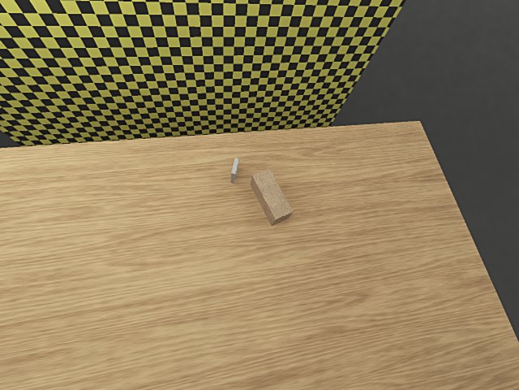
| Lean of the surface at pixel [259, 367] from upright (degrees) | 90° |
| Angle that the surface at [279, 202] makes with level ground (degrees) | 0° |
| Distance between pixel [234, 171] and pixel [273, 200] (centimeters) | 9.9 cm |
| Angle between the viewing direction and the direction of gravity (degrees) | 23° |
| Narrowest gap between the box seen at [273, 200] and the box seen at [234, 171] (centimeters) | 3.4 cm |
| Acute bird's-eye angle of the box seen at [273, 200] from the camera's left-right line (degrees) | 64° |
